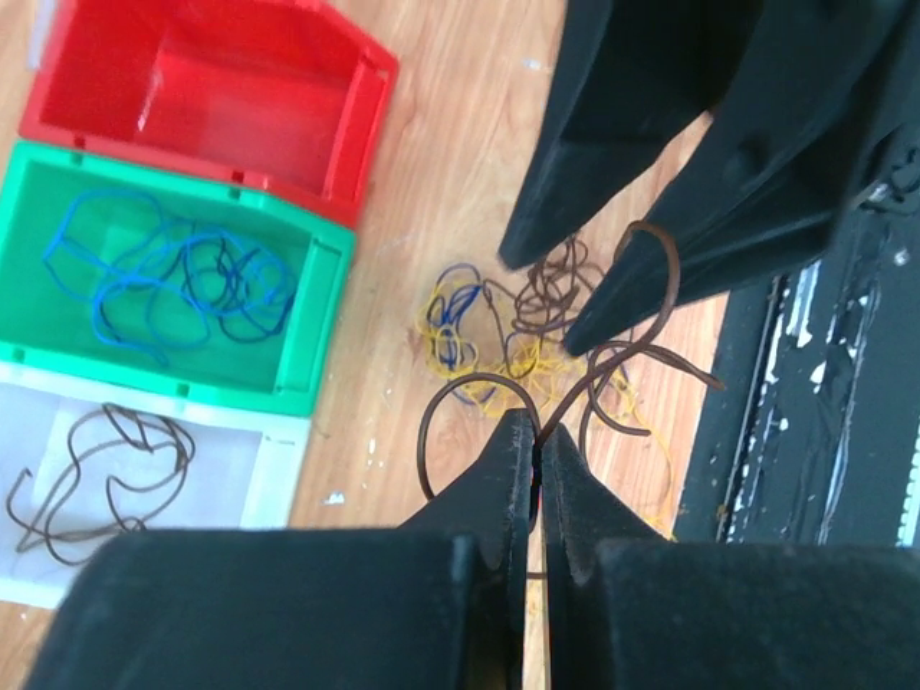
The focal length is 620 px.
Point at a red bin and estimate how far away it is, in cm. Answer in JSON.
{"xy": [217, 89], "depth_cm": 42.6}
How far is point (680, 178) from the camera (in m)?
0.137
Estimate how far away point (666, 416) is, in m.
0.430
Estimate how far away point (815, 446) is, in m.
0.434
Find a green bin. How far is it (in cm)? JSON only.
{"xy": [28, 322], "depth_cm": 35.6}
